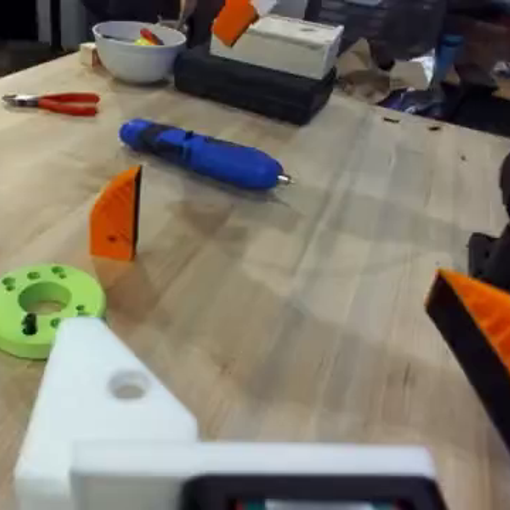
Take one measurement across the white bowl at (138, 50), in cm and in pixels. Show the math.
True size ~ 12.9 cm
Edges: (97, 53), (177, 53)
Size in pixels = 177 - 97 = 80 px
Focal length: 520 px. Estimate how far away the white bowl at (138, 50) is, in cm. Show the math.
Depth = focal length * true size / size in pixels = 520 * 12.9 / 80 = 83.8 cm
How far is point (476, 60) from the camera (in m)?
1.653
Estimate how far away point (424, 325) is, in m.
0.444
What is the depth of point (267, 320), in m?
0.423
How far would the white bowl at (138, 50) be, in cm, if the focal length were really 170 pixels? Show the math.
Depth = focal length * true size / size in pixels = 170 * 12.9 / 80 = 27.4 cm
